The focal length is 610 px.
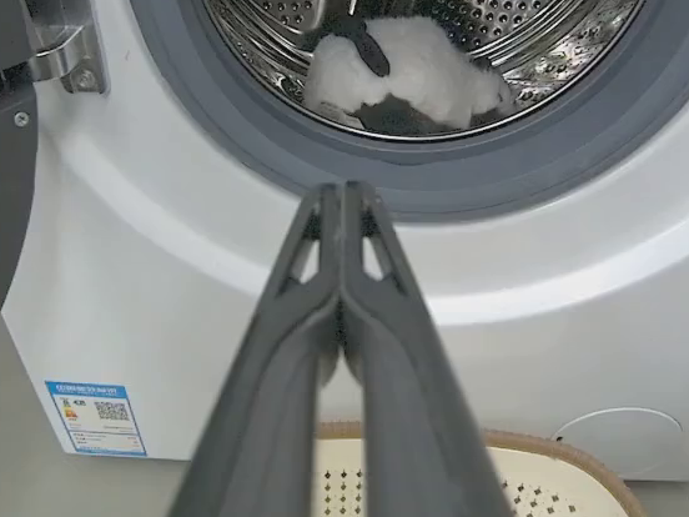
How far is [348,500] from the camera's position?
51.7 centimetres

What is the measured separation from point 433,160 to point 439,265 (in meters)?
0.077

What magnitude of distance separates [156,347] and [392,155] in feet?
0.813

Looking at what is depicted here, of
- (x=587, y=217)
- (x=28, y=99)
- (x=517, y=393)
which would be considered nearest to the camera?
(x=28, y=99)

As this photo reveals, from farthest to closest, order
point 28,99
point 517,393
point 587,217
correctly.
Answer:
point 517,393 → point 587,217 → point 28,99

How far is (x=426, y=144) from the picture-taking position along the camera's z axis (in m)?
0.464

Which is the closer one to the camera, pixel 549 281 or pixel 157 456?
pixel 549 281

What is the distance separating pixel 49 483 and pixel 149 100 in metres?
0.427

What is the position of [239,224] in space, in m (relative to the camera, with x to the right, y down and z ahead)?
(-0.076, -0.026, 0.450)

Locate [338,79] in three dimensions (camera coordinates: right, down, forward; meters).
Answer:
(-0.005, -0.149, 0.502)

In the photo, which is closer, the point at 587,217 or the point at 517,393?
the point at 587,217

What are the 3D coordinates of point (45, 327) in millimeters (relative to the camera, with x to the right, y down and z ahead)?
(-243, 55, 512)

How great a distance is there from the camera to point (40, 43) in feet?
1.148

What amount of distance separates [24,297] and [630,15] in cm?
49.2

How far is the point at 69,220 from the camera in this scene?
44.0 centimetres

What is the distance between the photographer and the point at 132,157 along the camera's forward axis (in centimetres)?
42.1

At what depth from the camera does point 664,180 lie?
0.400 metres

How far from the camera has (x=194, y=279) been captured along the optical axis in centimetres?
46.4

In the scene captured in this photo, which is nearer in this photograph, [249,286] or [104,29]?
[104,29]

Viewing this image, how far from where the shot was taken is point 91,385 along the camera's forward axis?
0.554 m

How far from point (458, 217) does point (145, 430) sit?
362 mm

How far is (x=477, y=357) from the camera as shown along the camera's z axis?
1.598ft

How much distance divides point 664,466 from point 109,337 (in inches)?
20.15
